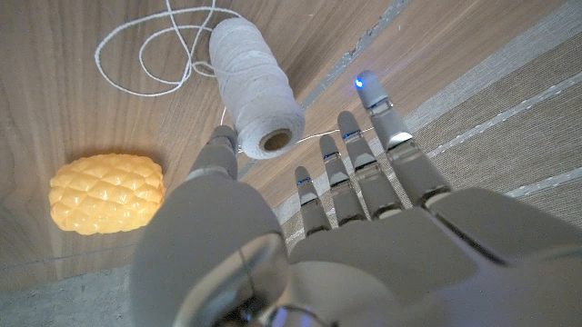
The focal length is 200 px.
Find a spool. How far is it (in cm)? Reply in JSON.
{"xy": [257, 91], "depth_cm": 13.2}
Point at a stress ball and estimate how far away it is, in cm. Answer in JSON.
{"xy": [107, 193], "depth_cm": 20.7}
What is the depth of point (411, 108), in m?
0.406
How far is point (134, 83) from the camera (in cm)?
17.8
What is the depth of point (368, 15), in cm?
20.4
